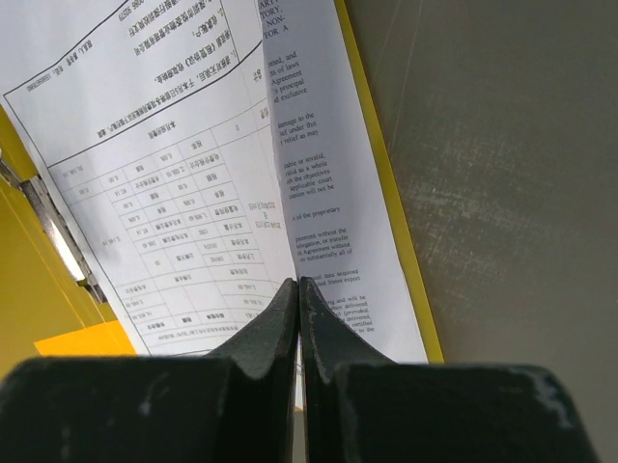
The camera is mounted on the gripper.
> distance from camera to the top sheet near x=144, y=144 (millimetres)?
222 millimetres
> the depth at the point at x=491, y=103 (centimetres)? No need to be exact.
18 centimetres
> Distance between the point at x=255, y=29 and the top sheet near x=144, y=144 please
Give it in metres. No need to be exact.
0.09 metres
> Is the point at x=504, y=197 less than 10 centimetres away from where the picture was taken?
no
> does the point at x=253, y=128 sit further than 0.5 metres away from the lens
no
